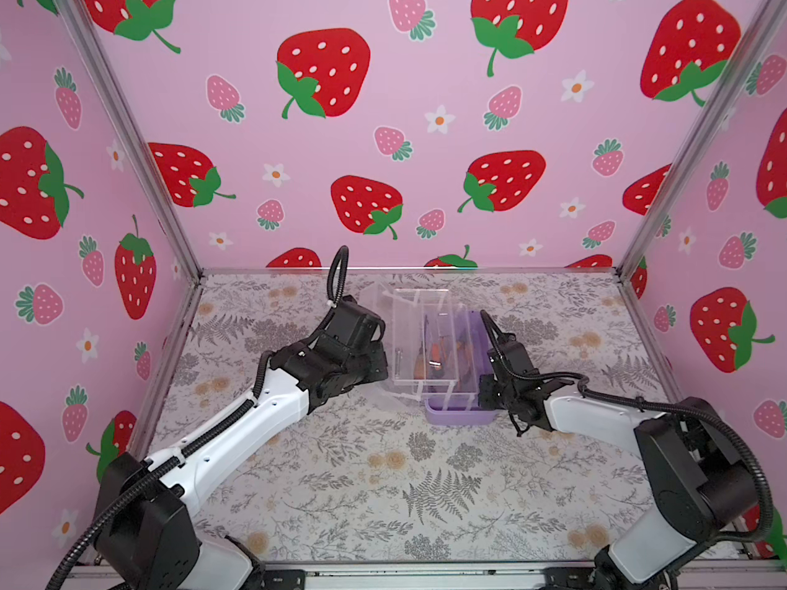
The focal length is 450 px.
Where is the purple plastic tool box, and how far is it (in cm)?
(454, 336), 91.2 cm
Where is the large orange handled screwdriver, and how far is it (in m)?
(436, 370), 0.912 m
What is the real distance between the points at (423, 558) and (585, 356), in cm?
59.1
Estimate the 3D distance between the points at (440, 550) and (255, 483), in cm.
37.1
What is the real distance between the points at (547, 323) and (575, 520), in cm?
46.5
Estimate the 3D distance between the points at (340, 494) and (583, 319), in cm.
72.9
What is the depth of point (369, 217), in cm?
114.9
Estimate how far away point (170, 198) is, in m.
1.087
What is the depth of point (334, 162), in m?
1.037
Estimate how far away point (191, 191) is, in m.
1.082
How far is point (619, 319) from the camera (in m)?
1.146
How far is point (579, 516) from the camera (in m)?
0.838
